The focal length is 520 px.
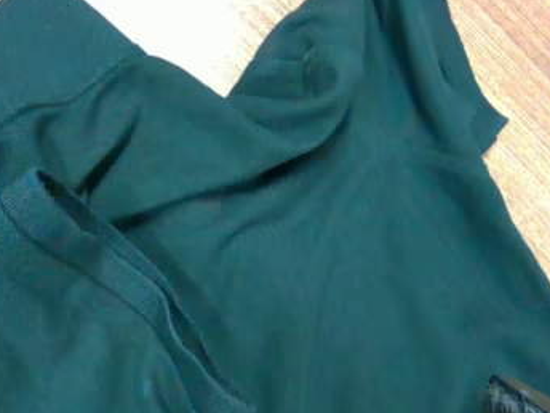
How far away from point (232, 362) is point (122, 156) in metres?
0.11

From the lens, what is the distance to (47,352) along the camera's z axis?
189 mm

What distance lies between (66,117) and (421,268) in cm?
20.0

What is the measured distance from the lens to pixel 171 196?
23.6cm

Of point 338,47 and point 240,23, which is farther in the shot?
point 240,23

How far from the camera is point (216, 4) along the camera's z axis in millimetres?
287

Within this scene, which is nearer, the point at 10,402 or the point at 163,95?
the point at 10,402

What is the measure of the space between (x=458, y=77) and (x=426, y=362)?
0.18 m

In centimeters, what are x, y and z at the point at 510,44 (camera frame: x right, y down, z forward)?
(16.0, -11.0, 36.8)

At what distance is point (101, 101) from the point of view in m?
0.23

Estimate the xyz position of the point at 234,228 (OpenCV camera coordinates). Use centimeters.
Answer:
(-2.0, 1.1, 25.1)

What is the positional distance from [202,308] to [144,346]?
0.04 meters

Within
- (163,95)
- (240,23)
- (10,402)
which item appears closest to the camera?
(10,402)

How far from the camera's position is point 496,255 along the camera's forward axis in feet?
1.01

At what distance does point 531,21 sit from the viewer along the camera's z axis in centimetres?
38.1

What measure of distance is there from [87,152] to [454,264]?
208mm

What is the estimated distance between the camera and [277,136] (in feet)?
0.80

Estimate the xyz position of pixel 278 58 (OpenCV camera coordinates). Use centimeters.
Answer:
(0.1, -7.6, 27.0)

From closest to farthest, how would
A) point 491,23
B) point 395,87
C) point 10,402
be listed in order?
point 10,402
point 395,87
point 491,23

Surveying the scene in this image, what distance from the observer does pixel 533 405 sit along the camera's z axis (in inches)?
3.28

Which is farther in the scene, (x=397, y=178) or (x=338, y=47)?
(x=397, y=178)

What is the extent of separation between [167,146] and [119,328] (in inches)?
3.35

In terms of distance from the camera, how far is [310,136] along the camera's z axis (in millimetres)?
250
